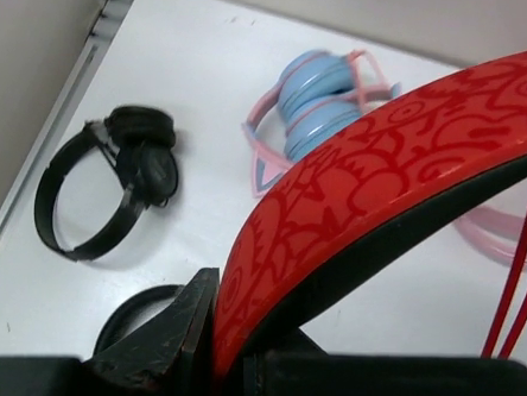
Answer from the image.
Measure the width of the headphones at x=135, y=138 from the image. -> ~17.9 cm
